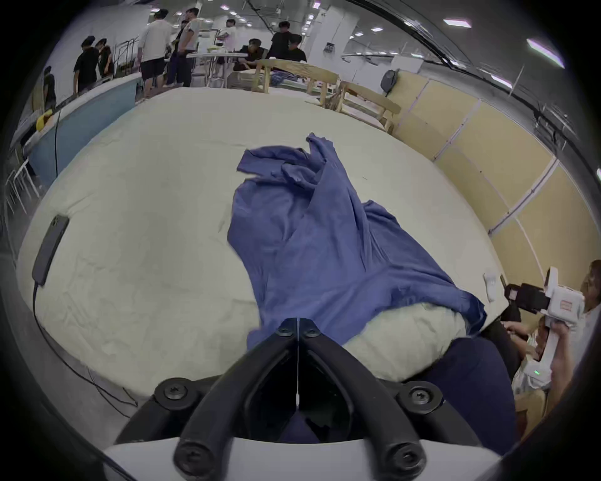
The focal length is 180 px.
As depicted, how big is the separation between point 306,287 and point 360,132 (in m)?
0.807

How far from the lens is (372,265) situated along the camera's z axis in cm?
27.3

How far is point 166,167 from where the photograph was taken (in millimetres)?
265

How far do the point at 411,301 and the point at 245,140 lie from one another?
1.611 ft

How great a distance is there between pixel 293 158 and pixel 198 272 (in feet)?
0.958

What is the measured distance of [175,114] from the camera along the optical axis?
1.283 ft

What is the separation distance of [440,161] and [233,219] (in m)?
2.071

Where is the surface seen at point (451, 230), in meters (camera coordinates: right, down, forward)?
(0.540, -0.041, 0.487)

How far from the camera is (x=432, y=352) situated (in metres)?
0.212

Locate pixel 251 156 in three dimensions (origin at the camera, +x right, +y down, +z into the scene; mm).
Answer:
(-104, -179, 337)

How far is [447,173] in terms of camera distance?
1.282 metres

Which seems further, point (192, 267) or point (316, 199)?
point (316, 199)

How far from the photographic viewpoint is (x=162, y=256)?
0.610ft

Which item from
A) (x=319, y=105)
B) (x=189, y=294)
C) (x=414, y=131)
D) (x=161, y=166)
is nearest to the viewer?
(x=189, y=294)

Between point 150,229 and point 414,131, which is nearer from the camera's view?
point 150,229

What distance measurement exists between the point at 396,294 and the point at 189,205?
34.9cm

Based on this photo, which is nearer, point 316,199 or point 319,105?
point 316,199

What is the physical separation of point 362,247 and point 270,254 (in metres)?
0.151

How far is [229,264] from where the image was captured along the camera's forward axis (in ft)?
0.699

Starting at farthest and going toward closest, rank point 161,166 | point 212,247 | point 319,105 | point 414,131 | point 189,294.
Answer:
point 414,131 → point 319,105 → point 161,166 → point 212,247 → point 189,294

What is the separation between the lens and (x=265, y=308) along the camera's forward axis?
193mm

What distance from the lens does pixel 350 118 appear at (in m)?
0.865

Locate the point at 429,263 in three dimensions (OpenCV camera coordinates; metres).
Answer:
(0.271, 0.047, 0.311)
